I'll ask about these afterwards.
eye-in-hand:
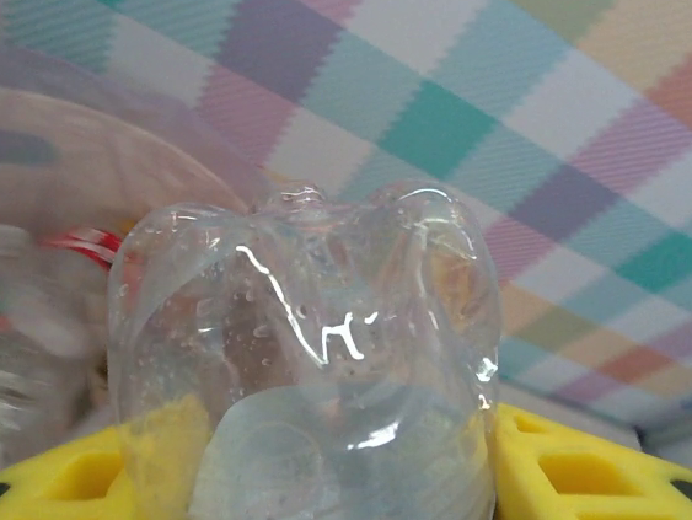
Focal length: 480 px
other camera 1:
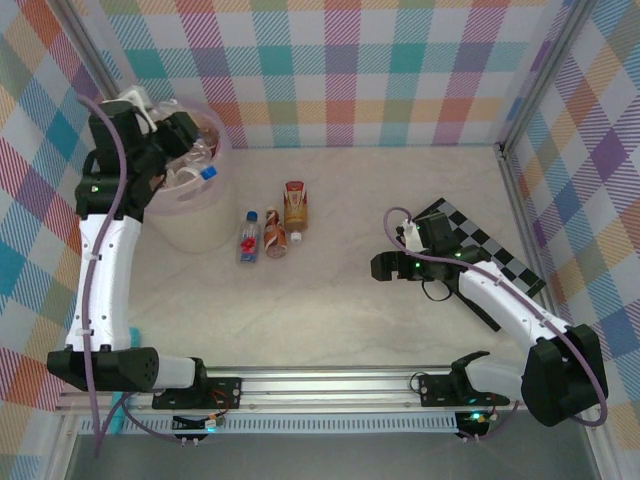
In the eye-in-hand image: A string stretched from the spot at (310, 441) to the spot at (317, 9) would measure 15.9 in.
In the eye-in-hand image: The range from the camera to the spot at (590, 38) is 15.8 in.
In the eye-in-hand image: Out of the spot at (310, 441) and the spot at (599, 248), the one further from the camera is the spot at (599, 248).
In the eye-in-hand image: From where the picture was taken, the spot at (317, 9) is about 15.5 in away.
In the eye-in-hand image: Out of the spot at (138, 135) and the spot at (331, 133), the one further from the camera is the spot at (331, 133).
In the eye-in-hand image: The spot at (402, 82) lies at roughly 17.3 in from the camera.
